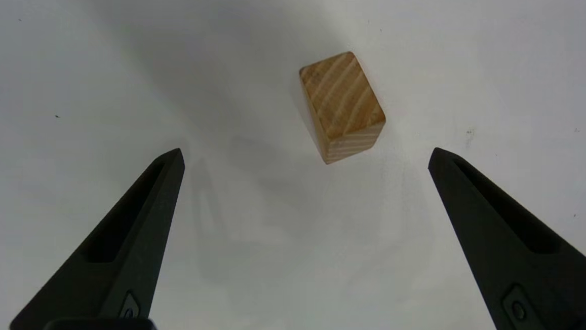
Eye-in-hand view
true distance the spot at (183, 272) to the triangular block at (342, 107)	12.1 centimeters.
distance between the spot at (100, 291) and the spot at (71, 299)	0.5 centimeters.
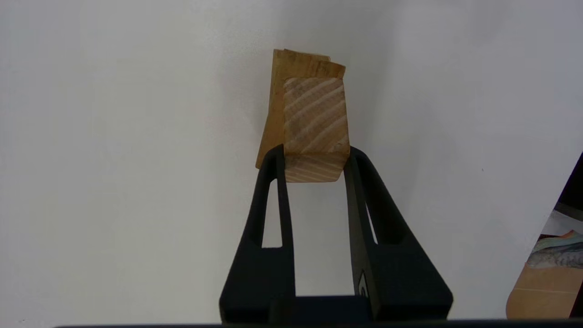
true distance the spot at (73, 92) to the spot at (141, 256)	12.0 centimeters.
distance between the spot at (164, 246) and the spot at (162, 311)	6.6 centimeters.
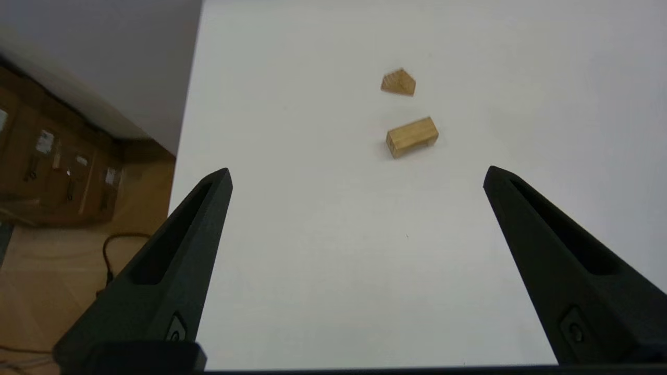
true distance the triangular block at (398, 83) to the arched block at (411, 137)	9.5 centimeters.
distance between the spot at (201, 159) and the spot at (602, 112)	55.9 centimeters.
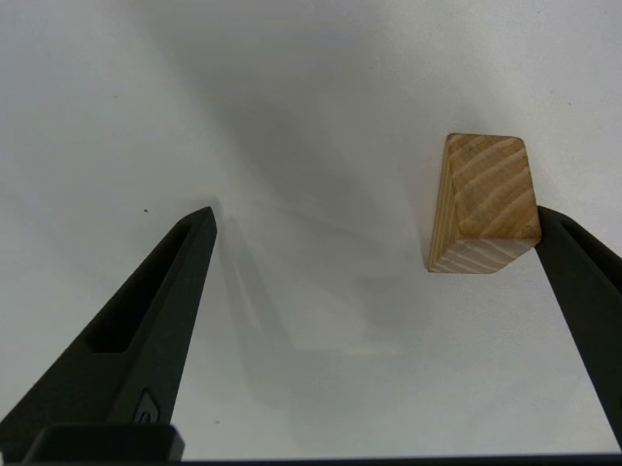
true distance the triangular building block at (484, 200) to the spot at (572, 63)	4.9 centimeters.
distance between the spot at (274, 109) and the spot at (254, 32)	2.1 centimeters.
